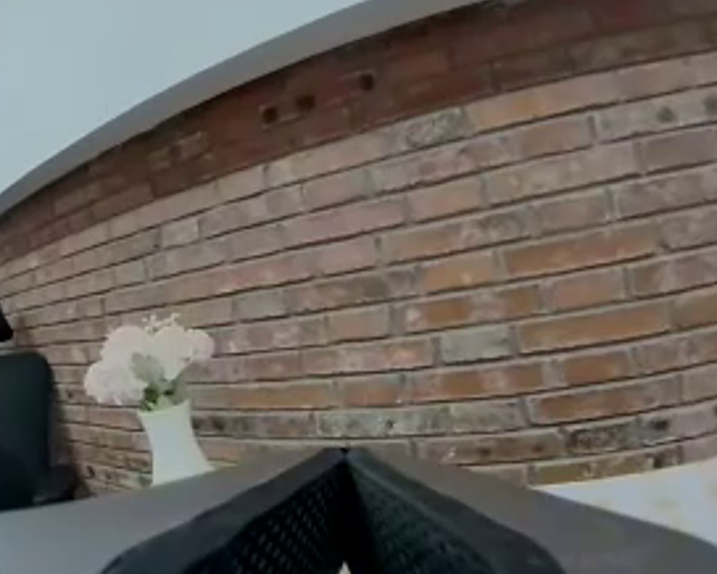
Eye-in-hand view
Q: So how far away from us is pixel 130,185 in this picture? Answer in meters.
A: 0.857 m
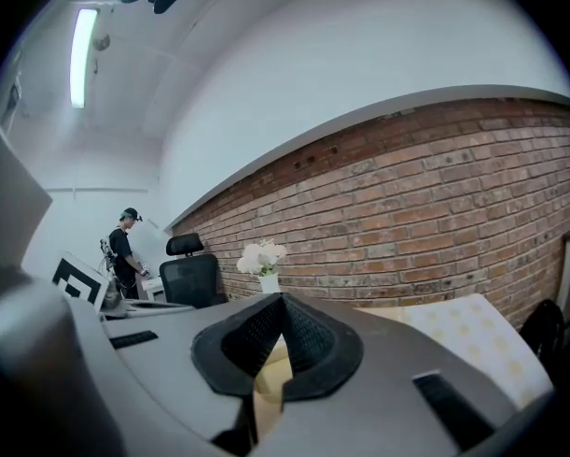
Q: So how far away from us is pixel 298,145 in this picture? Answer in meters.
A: 0.598 m
